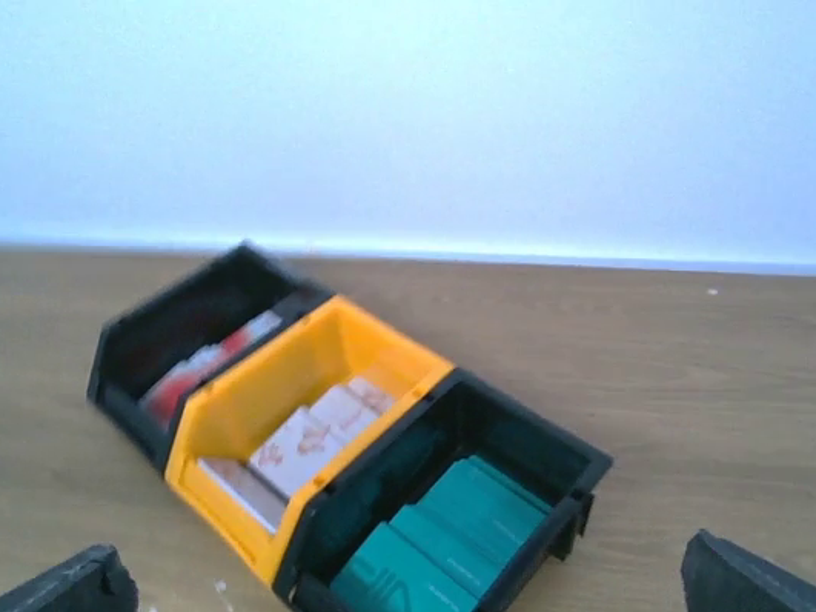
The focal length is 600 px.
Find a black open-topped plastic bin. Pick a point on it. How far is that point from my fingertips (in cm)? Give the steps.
Where the fingertips would meet: pixel (409, 578), depth ≈ 9.6 cm
Black open-topped plastic bin: pixel (463, 419), depth ≈ 42.1 cm
Forward = object depth − fingertip depth = 42.1 − 9.6 = 32.5 cm
Right of the fingertips ≈ 3.9 cm
Down from the fingertips ≈ 0.0 cm
Distance = √(forward² + right² + down²) = √(32.5² + 3.9² + 0.0²) = 32.7 cm
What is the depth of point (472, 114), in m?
0.523
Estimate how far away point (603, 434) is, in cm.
45.3
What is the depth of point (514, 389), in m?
0.490
